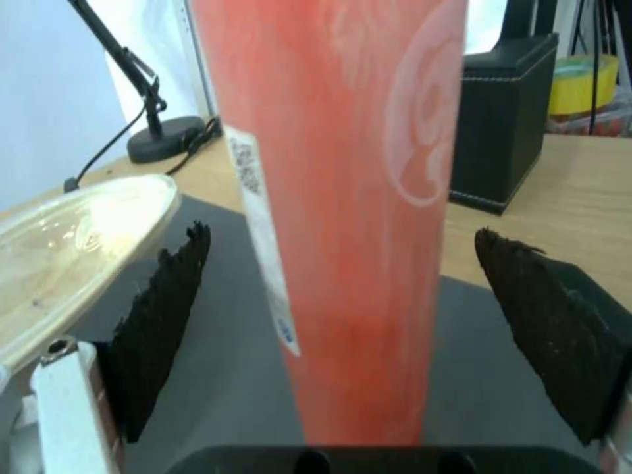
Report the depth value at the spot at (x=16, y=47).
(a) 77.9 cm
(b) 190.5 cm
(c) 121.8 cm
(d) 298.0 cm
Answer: a
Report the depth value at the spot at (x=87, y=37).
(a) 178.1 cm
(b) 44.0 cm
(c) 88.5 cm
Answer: c
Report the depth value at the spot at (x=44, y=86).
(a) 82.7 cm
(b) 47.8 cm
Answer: a
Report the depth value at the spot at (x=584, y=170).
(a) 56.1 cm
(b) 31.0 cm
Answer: b
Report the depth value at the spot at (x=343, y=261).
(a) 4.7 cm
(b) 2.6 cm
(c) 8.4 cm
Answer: c
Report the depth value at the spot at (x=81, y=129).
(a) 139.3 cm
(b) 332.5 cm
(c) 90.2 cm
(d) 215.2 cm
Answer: c
